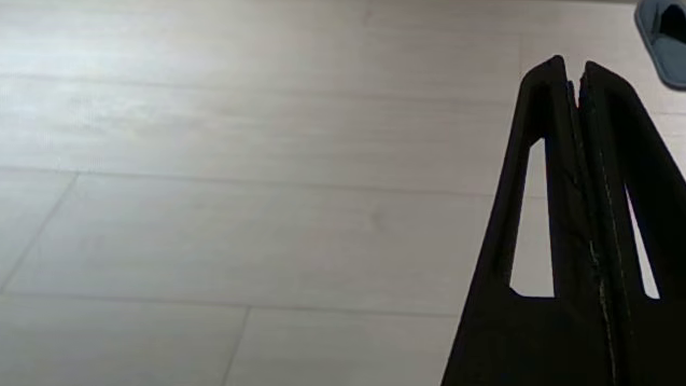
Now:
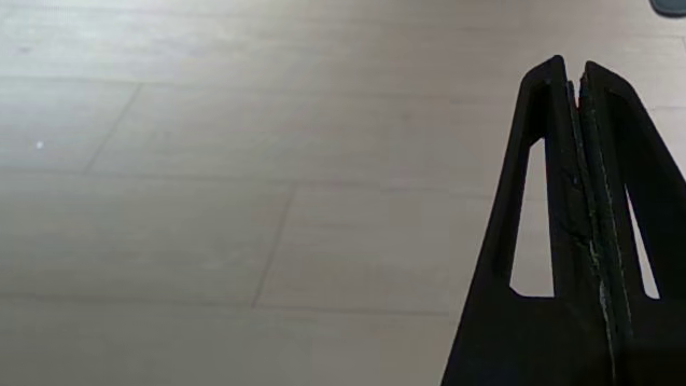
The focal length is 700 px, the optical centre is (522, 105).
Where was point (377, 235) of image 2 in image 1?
[342, 377]
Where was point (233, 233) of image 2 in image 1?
[170, 375]
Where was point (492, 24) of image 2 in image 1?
[481, 98]
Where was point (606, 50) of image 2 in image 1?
hidden
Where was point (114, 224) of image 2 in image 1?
[29, 362]
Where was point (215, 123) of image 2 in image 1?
[160, 225]
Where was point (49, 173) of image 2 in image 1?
out of view
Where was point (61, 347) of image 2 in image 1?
out of view
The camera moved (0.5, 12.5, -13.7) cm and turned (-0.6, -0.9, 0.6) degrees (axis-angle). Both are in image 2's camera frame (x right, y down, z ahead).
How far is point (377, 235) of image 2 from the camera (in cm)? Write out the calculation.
In image 1: (342, 377)
Lens distortion: small
Corrected for the turn = (342, 377) rotated by (0.6, 0.9, -0.6) degrees = (357, 369)
Parallax in y = 369 - 235 = 134 px
Pixels from centre = 369 - 105 = 264 px
Depth = (focal length * move down - pixels from centre * move ahead) / parallax = (700 * 12.5 - 264 * (-13.7)) / 134 = (8750 - (-3616.8)) / 134 = 12366.8 / 134 = 92.3 cm
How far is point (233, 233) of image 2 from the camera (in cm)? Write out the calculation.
In image 1: (170, 375)
Lens distortion: small
Corrected for the turn = (170, 375) rotated by (0.6, 0.9, -0.6) degrees = (188, 368)
Parallax in y = 368 - 233 = 135 px
Pixels from centre = 368 - 105 = 263 px
Depth = (focal length * move down - pixels from centre * move ahead) / parallax = (700 * 12.5 - 263 * (-13.7)) / 135 = (8750 - (-3603.1)) / 135 = 12353.1 / 135 = 91.5 cm
